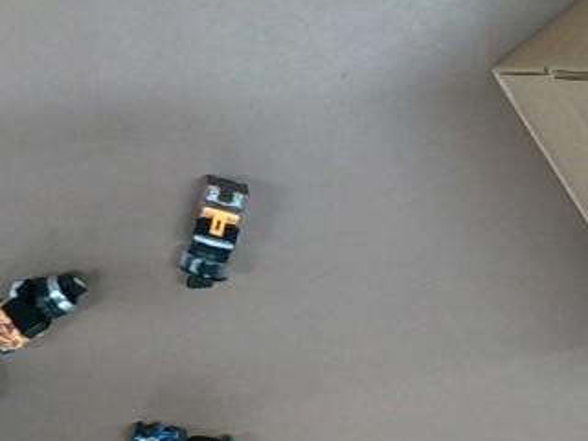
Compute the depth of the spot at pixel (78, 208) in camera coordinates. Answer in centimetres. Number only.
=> 49.3
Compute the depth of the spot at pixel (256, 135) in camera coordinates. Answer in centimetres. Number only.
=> 49.6
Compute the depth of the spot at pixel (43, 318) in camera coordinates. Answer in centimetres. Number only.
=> 48.3
